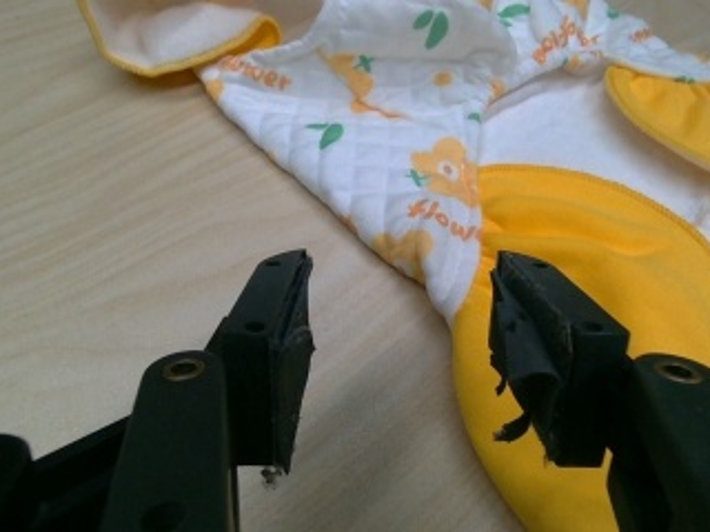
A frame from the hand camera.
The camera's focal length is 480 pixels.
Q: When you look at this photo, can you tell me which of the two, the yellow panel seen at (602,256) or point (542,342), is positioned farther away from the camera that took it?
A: the yellow panel seen at (602,256)
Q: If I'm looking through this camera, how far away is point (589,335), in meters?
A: around 0.068 meters
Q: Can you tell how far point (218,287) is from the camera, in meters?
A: around 0.143 meters
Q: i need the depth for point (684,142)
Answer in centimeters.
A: around 17.6 centimeters
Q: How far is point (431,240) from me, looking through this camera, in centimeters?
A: around 14.5 centimeters
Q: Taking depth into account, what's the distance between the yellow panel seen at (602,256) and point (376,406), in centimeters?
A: around 7.8 centimeters
